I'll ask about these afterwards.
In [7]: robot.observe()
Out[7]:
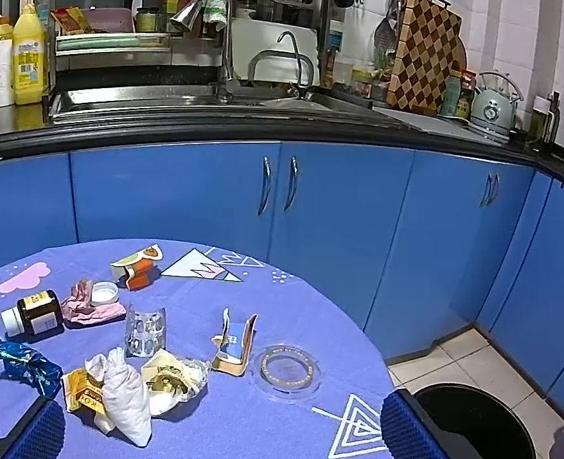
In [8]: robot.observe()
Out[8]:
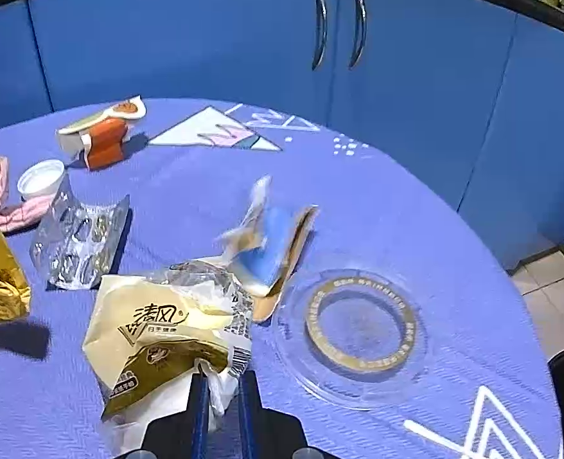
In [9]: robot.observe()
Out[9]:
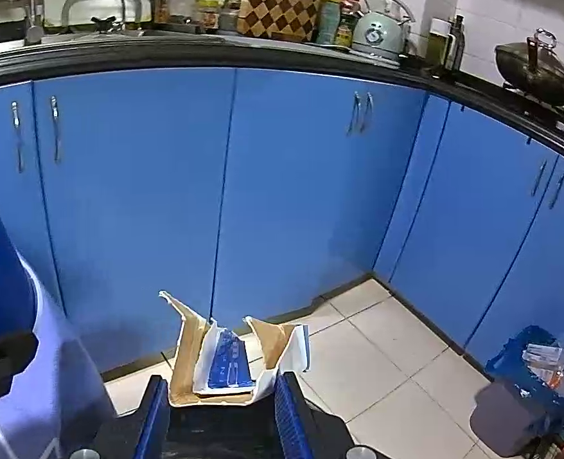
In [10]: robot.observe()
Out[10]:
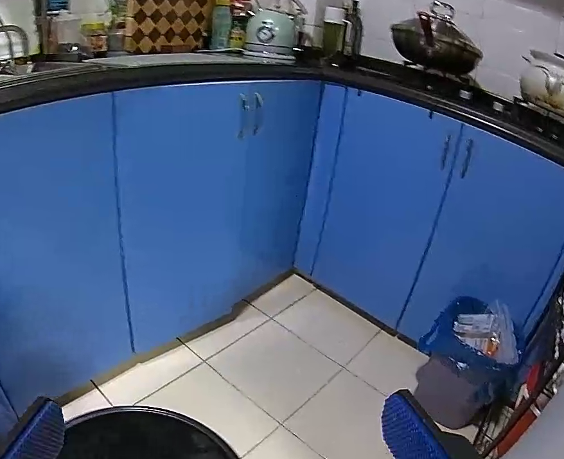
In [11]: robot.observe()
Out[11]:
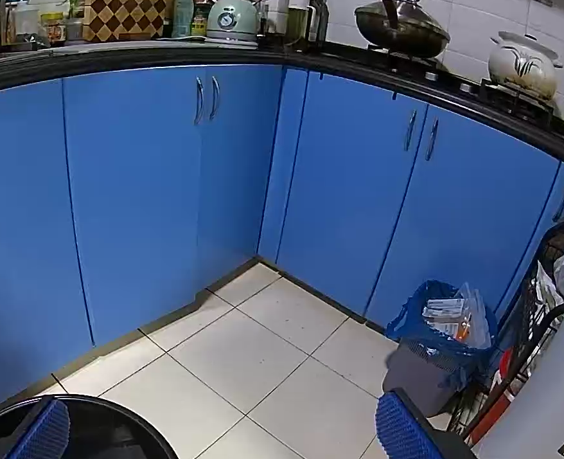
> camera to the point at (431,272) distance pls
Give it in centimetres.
109.3 cm
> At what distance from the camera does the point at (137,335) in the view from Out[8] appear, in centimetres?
12.6 cm
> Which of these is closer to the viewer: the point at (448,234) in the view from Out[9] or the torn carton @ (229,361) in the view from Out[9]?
the torn carton @ (229,361) in the view from Out[9]
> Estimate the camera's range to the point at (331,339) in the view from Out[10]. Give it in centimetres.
125.5 cm
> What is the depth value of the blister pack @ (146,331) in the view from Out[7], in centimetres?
40.3 cm
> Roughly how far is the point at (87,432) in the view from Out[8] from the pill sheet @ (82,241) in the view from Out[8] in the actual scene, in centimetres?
11.9 cm
